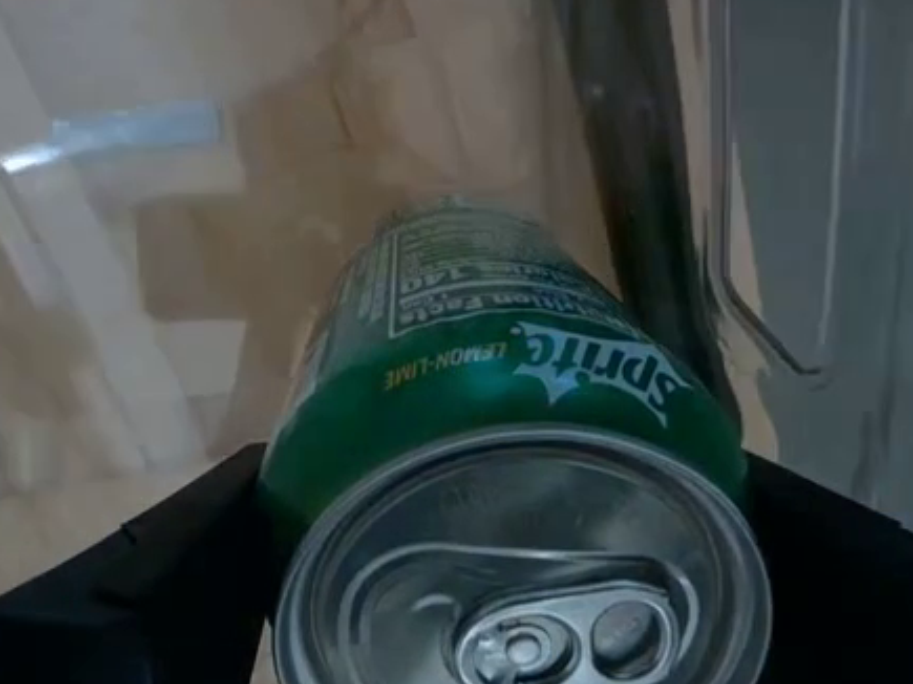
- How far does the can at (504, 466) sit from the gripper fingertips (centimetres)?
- The distance from the fingertips to the can at (504, 466) is 4.1cm.
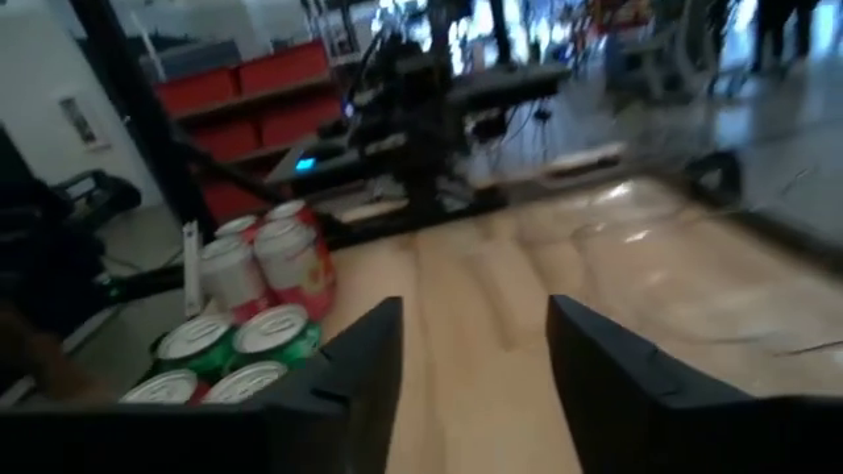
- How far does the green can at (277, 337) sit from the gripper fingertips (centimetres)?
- The distance from the fingertips to the green can at (277, 337) is 22.9cm.
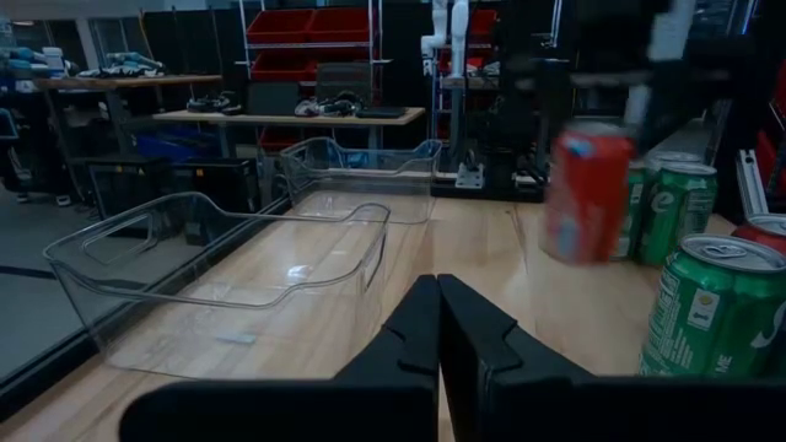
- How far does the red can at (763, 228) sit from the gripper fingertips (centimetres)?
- The distance from the fingertips to the red can at (763, 228) is 32.0cm.
